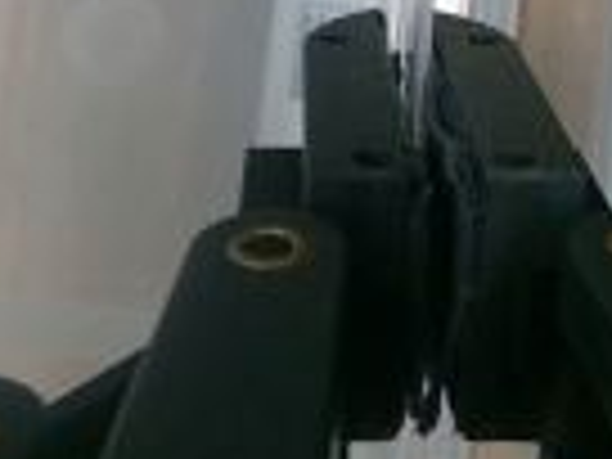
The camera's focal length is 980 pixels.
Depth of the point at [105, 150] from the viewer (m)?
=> Around 0.201 m.
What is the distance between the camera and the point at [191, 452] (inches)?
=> Around 2.3 in.
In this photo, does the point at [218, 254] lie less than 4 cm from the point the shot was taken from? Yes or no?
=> No.
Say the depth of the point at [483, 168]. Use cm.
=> Around 8.3 cm.
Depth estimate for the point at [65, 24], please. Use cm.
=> Around 19.6 cm.
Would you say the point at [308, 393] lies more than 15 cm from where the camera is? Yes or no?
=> No.
